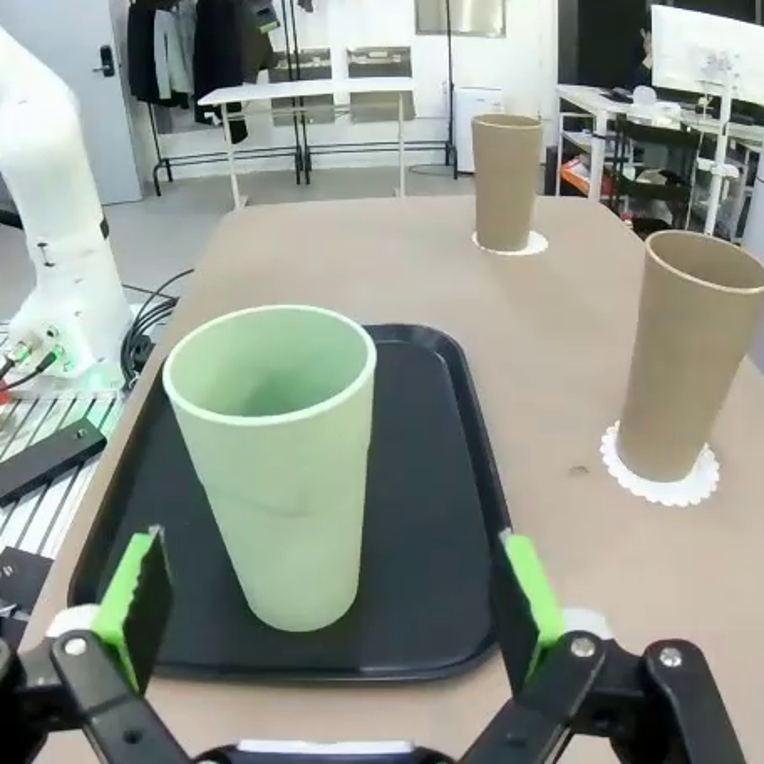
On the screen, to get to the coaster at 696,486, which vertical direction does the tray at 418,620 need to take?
Up

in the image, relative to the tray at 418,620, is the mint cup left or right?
Left

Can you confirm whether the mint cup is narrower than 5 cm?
No

